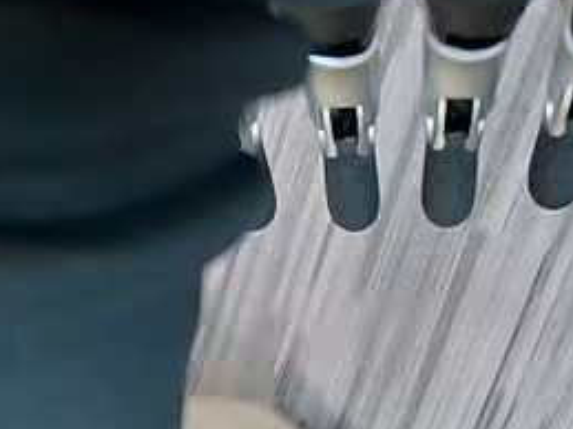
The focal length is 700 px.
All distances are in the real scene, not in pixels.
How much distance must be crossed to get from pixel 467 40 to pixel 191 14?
88mm

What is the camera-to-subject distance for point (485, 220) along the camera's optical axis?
0.844m

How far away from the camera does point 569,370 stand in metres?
0.700

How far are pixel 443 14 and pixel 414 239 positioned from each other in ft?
2.684

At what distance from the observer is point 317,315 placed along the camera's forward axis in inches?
41.50

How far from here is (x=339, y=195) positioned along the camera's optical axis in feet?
0.615

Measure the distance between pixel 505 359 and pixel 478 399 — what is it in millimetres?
57

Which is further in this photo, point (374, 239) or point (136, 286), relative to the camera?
point (374, 239)

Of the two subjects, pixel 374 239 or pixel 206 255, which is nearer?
pixel 206 255

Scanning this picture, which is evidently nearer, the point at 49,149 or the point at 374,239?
the point at 49,149

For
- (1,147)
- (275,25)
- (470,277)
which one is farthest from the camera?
(470,277)

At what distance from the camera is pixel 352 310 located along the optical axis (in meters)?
0.993

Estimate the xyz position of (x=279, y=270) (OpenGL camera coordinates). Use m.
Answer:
(-0.010, -0.094, -1.160)

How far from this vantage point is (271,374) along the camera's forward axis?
1.109 m

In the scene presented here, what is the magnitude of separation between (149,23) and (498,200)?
0.828 metres

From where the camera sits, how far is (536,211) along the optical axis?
79.0 centimetres

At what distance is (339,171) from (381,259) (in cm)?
80.5

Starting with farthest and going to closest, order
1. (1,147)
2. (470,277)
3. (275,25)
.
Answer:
(470,277) > (275,25) > (1,147)

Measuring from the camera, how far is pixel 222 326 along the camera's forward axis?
1.267m

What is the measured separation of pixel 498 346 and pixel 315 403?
0.332m

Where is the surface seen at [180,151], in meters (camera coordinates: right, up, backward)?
(-0.008, 0.004, -0.053)

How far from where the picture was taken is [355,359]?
0.963m

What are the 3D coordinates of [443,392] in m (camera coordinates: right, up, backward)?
(0.193, -0.215, -0.821)
